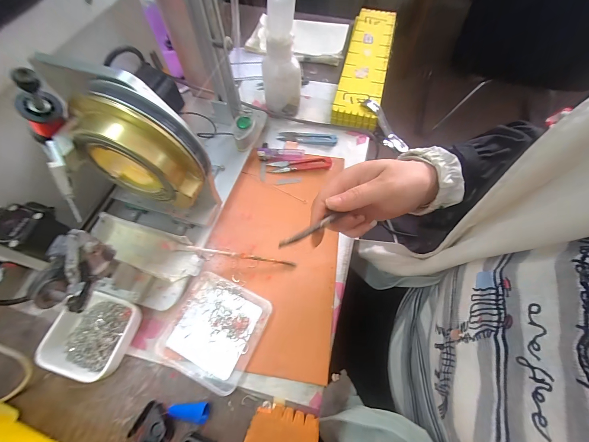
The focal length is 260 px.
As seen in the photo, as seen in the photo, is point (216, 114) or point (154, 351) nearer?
point (154, 351)

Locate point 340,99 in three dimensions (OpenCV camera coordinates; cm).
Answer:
(8.2, -21.7, 45.8)

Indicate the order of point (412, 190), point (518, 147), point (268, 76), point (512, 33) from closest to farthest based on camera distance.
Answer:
point (412, 190)
point (518, 147)
point (268, 76)
point (512, 33)

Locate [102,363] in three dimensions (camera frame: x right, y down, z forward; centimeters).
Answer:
(-21.0, 15.6, 28.1)

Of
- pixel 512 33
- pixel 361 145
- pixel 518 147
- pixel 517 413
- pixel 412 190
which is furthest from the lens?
pixel 512 33

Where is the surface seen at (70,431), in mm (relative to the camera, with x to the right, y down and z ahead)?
(-234, 219, 268)

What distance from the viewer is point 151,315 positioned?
315 millimetres

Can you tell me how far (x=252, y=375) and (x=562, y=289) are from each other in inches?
11.19

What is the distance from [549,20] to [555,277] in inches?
48.11

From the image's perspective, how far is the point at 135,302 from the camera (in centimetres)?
29.8

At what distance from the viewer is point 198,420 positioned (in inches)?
10.28

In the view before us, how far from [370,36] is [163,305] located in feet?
2.066

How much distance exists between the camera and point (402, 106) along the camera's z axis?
172.5 centimetres

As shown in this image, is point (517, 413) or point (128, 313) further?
point (128, 313)

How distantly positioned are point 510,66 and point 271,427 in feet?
4.745

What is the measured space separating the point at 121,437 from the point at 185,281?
0.162m

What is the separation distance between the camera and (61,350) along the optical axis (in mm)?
292

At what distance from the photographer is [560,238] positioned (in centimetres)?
17.3

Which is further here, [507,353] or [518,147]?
[518,147]

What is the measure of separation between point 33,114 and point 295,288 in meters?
0.293

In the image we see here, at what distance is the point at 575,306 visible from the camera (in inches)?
6.63

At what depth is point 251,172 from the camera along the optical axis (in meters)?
0.411

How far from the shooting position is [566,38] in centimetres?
92.7
